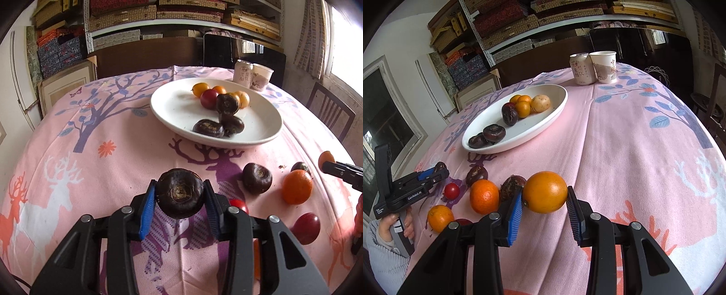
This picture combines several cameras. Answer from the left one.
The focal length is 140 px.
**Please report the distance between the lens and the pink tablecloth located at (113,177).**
I'd say 162 millimetres.

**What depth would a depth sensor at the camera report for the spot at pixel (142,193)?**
Approximately 150 millimetres.

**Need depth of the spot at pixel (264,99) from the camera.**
The depth is 267 millimetres.

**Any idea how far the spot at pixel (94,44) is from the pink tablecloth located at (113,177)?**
Estimated: 1215 millimetres.

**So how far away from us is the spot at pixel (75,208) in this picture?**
Close to 125 millimetres.

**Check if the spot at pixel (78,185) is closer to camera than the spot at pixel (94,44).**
Yes.

